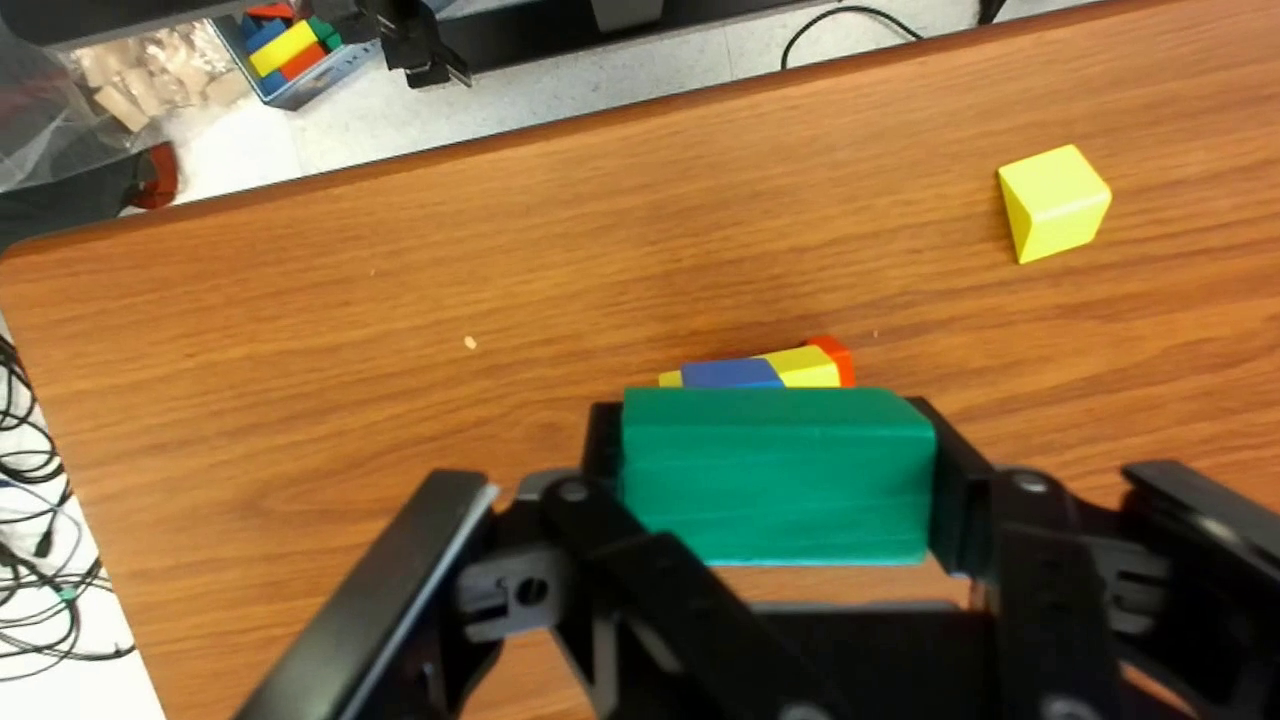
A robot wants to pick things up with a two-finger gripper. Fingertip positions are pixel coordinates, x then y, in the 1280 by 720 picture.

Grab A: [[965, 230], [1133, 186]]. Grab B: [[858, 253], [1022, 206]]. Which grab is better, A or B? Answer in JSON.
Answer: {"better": "A", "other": "finger_hits_object"}

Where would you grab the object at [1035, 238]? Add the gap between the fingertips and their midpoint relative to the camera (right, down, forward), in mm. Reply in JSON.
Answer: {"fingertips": [[981, 227], [1115, 185]], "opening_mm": 52, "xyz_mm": [158, -60, 285]}

